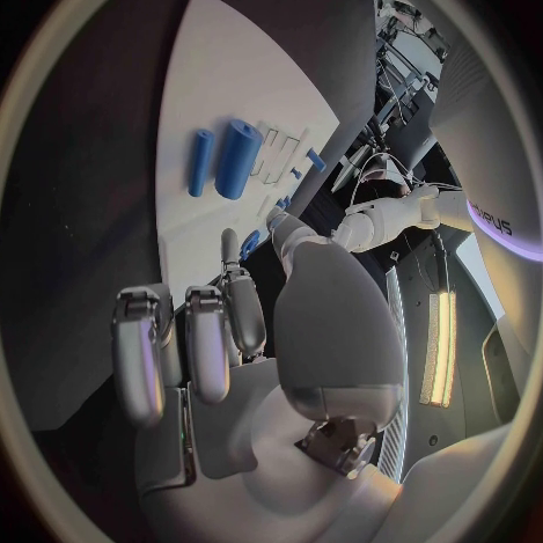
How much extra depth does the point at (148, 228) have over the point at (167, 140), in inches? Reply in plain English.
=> 1.7 inches, approximately.
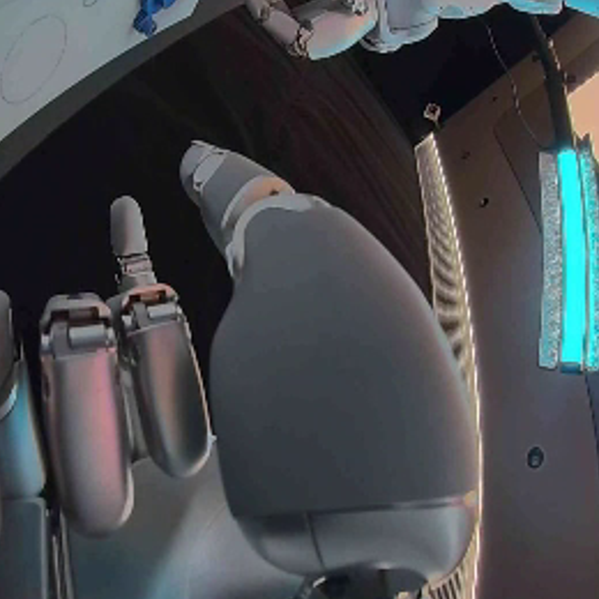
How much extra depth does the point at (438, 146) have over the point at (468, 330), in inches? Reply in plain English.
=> 34.8 inches, approximately.
